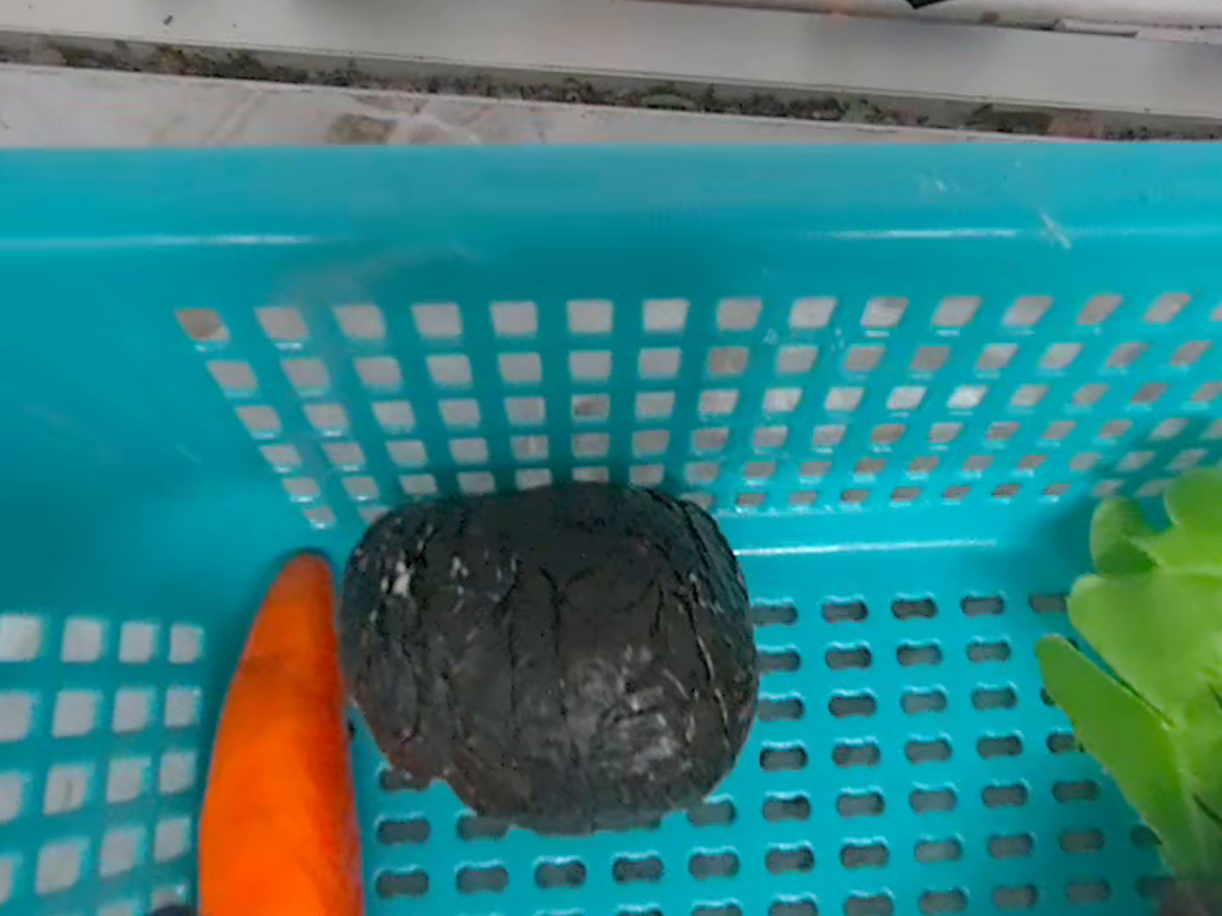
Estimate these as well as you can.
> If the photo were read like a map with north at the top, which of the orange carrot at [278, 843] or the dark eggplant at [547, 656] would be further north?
The dark eggplant
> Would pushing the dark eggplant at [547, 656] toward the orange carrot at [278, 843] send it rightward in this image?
No
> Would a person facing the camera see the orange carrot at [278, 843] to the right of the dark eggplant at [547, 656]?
Yes
